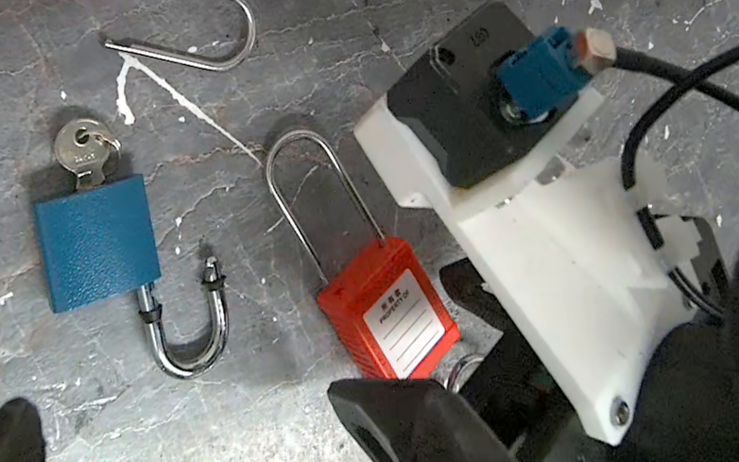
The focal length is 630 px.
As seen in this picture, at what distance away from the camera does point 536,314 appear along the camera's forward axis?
6.66 inches

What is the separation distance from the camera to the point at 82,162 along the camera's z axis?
200 millimetres

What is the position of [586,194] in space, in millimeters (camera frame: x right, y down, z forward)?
(53, -11, 178)

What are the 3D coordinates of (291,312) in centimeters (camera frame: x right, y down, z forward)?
(-3.2, 2.8, 26.0)

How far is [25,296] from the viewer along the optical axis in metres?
0.201

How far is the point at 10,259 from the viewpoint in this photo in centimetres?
19.7

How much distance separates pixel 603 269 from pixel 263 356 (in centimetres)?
13.0

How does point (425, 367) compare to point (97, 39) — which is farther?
point (425, 367)

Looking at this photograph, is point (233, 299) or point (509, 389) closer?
point (509, 389)

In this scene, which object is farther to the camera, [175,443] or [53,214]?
[175,443]

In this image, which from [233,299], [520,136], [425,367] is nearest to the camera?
[520,136]

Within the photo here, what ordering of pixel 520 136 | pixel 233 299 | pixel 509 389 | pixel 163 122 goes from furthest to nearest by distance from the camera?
1. pixel 233 299
2. pixel 163 122
3. pixel 509 389
4. pixel 520 136

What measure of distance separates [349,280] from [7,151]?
136mm

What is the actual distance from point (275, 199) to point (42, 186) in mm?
89

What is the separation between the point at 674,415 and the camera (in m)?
0.172

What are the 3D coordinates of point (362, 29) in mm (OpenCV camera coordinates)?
(-3, -81, 269)

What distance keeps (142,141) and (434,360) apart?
0.457 feet

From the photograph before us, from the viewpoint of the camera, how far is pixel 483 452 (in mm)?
90

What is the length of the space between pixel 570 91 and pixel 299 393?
16.2cm

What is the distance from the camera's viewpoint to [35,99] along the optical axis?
195 mm

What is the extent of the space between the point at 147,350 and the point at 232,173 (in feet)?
0.217

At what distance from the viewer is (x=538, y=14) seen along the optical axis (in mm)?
329

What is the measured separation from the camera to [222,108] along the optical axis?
0.235m
